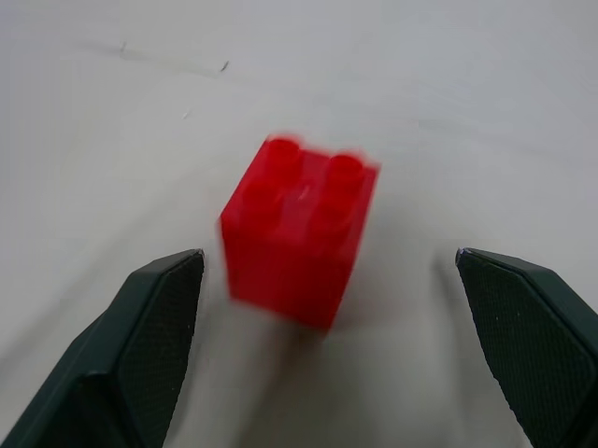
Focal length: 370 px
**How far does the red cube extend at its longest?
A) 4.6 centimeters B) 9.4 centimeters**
A

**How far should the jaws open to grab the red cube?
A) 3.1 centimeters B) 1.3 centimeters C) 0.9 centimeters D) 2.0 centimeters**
A

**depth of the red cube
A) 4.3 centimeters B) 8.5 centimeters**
B

